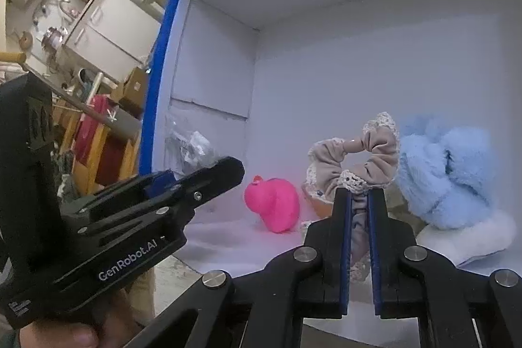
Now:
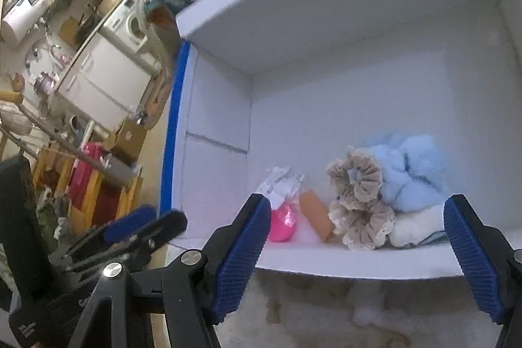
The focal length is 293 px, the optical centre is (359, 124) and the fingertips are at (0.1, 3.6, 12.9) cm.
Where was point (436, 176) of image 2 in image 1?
[484, 186]
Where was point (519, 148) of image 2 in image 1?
out of view
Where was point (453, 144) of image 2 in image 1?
[500, 141]
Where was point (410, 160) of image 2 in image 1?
[453, 161]
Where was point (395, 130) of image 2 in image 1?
[429, 114]
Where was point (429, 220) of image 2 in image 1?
[469, 242]
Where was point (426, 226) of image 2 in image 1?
[464, 249]
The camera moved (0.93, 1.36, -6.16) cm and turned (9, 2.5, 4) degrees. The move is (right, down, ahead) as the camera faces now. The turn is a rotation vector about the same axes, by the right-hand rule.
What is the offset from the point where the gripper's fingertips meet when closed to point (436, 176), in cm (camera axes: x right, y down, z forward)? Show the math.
In image 1: (484, 186)
Lens distortion: large, but it mostly cancels out here
Corrected for the turn = (484, 186) rotated by (-9, -2.5, -4) degrees = (480, 226)
Parallax in y = 226 - 176 = 50 px
Pixels from centre = 226 - 124 = 102 px
Depth = (focal length · move down - pixels from centre · move ahead) / parallax = (293 · 1.36 - 102 · (-6.16)) / 50 = (398.48 - (-628.32)) / 50 = 1026.8 / 50 = 20.5 cm
Right of the camera ≈ 5.6 cm
Down from the camera ≈ 3.8 cm
Offset = (right, down, depth) - fingertips = (5.6, 3.8, 20.5) - (0.1, 3.6, 12.9) = (5.5, 0.2, 7.6) cm
Is that point where the fingertips would close? no
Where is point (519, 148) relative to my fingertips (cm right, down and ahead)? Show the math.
In image 1: out of view, so can't triangulate
Depth by eye ≈ 21.7 cm
Right of the camera ≈ 13.3 cm
Down from the camera ≈ 2.0 cm
Offset = (right, down, depth) - fingertips = (13.3, 2.0, 21.7) - (0.1, 3.6, 12.9) = (13.2, -1.6, 8.8) cm
Is that point where the fingertips would close? no
